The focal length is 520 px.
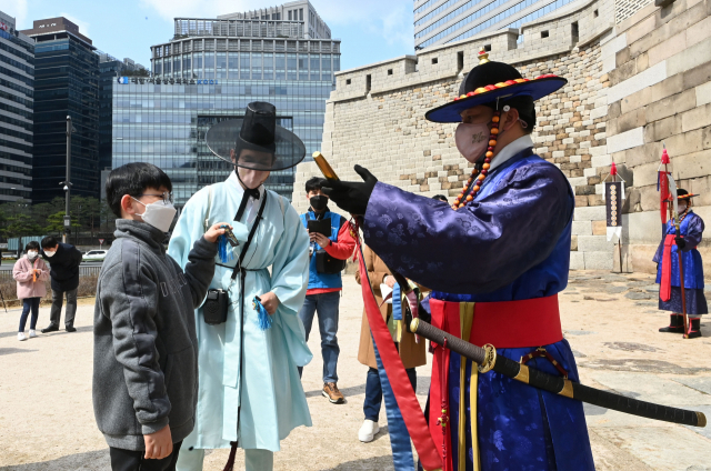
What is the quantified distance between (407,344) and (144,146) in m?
71.5

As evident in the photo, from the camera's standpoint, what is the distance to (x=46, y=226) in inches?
2191

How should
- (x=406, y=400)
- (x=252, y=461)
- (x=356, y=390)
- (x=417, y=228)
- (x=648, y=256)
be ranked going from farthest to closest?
(x=648, y=256)
(x=356, y=390)
(x=252, y=461)
(x=406, y=400)
(x=417, y=228)

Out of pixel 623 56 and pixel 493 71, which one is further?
pixel 623 56

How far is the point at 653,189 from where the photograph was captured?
38.7ft

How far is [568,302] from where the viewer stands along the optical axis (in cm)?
967

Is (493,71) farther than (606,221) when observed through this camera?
No

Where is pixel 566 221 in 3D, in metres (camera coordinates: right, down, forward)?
(0.56, -0.04, 1.39)

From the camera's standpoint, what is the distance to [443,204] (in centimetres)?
128

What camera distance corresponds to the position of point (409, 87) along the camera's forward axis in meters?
20.5

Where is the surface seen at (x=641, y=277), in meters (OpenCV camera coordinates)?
(6.60, 0.96, 11.95)

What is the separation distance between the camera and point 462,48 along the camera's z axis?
62.3ft

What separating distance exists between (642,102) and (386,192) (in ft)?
42.2

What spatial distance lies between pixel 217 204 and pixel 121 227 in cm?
85

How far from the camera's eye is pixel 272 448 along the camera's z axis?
2.46 metres

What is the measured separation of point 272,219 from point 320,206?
2.38 ft

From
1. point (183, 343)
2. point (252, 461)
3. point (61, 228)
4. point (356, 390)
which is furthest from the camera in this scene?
point (61, 228)

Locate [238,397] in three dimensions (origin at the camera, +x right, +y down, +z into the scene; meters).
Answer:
(-0.57, 0.79, 2.54)

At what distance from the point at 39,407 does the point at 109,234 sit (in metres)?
62.2

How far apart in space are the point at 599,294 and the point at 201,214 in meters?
9.61

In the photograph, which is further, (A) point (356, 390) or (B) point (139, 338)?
(A) point (356, 390)

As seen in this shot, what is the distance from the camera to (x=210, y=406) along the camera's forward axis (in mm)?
2543

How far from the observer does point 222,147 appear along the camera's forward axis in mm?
2807
